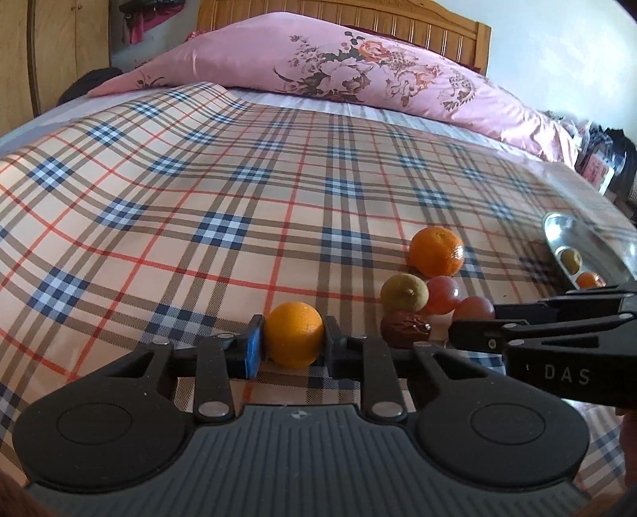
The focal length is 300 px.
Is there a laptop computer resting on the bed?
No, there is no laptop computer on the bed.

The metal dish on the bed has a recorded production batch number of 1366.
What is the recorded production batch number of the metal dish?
Batch number 1366.

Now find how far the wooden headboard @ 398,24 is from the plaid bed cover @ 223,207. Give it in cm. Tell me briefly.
Estimated: 193.0 centimeters.

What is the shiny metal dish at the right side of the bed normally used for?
It is normally used for holding or serving food.

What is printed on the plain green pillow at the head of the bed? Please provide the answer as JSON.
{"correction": "The pillow is pink rather than plain green", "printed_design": "flowers and leaves"}

